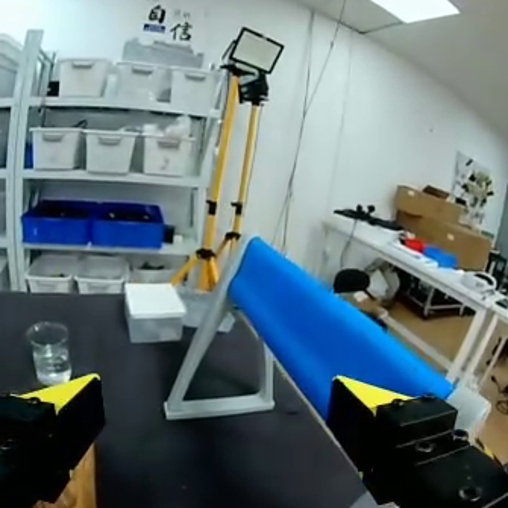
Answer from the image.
Query: Determine the physical width of the white box. Don't use digits.
Result: eleven centimetres
